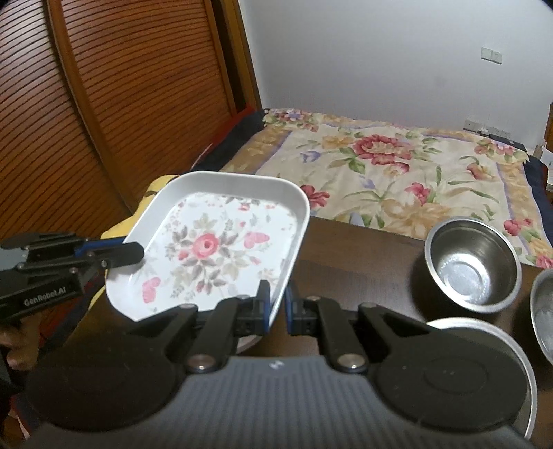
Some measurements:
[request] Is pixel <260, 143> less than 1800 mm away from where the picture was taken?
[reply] yes
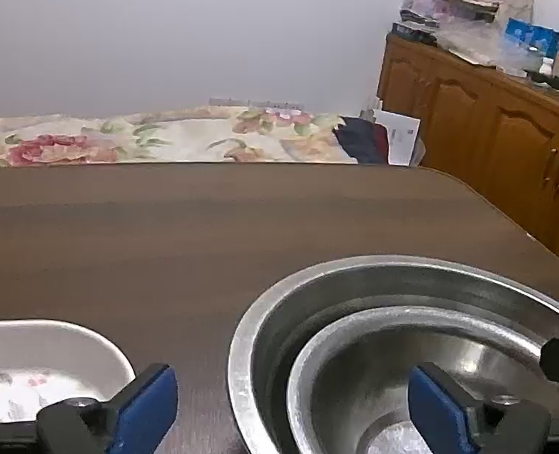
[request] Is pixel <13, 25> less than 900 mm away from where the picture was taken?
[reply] no
